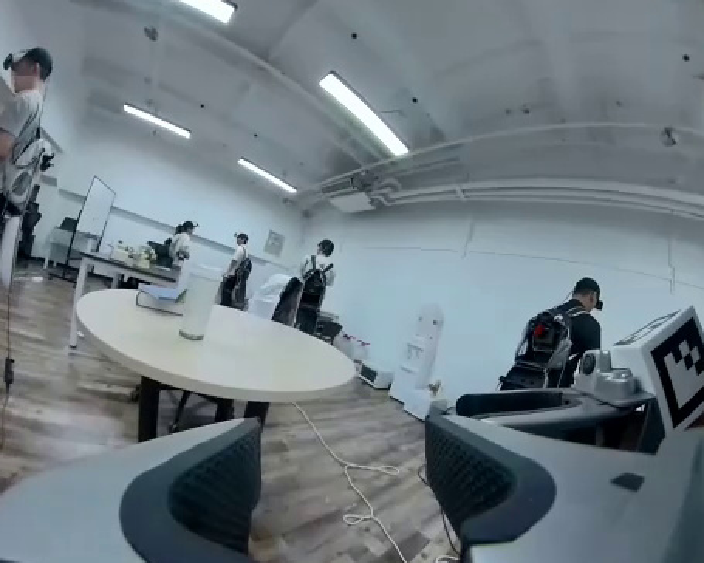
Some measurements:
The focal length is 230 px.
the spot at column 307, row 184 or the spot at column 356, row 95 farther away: The spot at column 307, row 184
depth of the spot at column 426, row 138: 3.20 metres
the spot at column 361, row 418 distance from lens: 2.05 metres
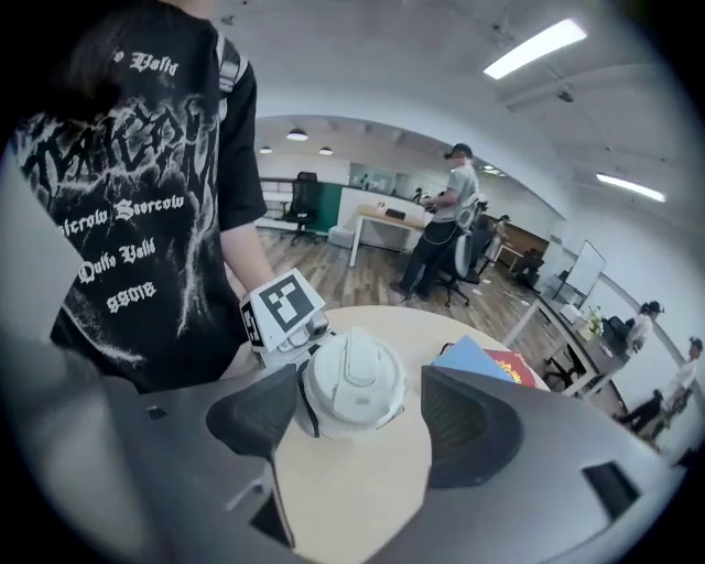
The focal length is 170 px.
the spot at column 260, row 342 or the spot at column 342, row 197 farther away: The spot at column 342, row 197
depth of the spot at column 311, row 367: 0.13 metres
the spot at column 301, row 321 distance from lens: 0.19 metres
